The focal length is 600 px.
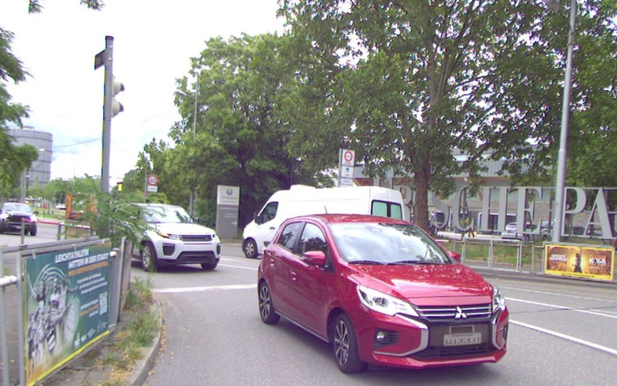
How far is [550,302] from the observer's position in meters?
10.6

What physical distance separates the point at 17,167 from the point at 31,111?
627 centimetres

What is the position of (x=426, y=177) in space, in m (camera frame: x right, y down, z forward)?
(5.64, -0.70, 29.50)

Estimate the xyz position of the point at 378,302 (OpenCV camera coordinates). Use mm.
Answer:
(639, 961, 5492)

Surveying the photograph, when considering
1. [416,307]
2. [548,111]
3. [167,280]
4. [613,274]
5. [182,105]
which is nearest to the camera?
[416,307]

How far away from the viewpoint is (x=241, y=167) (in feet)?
129

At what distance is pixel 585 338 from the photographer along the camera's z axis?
7.51m

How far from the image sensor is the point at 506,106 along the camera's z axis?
29.2m

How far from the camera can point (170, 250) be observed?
13804 millimetres

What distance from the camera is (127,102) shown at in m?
7.93

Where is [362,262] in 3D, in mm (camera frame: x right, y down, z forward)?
(531, 668, 5989)

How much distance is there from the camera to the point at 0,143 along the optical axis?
178ft

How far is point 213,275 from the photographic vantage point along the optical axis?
13.2 metres

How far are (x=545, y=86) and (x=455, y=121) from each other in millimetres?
3647

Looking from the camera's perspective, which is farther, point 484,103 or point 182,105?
point 182,105

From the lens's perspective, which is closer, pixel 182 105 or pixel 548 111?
pixel 548 111

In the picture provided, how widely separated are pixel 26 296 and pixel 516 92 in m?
27.8

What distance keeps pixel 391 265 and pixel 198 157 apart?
3011 cm

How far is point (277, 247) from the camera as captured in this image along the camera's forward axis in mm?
7839

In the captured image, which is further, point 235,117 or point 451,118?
point 235,117

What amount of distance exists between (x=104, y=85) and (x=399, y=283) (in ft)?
15.3

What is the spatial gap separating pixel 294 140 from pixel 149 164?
24.3 metres

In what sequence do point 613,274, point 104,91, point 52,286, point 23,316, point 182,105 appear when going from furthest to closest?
point 182,105, point 613,274, point 104,91, point 52,286, point 23,316
